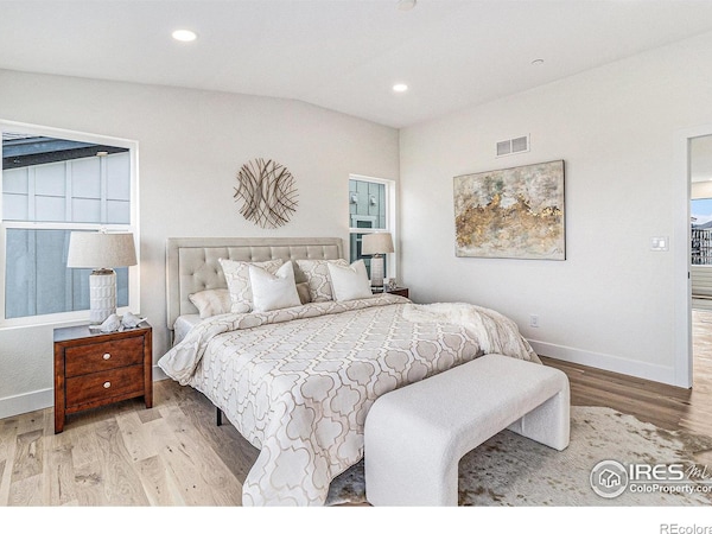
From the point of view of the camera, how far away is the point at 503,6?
96.4 inches

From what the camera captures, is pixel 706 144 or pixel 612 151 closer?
pixel 612 151

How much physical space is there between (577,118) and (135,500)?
4297 millimetres

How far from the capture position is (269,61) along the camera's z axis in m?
3.04

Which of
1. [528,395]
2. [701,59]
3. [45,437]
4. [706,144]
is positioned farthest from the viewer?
[706,144]

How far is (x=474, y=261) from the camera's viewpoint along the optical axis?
175 inches

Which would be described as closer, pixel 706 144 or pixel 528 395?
pixel 528 395

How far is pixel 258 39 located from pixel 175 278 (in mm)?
1985

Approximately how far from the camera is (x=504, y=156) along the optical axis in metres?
4.09

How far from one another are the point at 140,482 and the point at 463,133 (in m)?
4.29

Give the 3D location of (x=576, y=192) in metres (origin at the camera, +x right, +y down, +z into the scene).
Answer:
(2.05, -0.69, 3.62)

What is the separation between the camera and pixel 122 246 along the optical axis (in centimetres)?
281

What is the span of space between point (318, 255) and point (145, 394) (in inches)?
82.4

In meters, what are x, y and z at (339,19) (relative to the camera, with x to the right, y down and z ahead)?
(-0.10, -1.59, 2.50)

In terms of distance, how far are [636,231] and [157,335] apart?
4.15 metres

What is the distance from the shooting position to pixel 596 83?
343cm

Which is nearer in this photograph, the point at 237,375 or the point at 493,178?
the point at 237,375

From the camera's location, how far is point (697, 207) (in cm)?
798

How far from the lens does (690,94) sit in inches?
117

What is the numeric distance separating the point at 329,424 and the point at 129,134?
2832 millimetres

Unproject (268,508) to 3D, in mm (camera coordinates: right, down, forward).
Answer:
(-319, 884, 1426)

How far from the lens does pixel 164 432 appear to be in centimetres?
246

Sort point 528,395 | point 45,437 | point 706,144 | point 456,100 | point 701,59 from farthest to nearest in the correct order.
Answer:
1. point 706,144
2. point 456,100
3. point 701,59
4. point 45,437
5. point 528,395
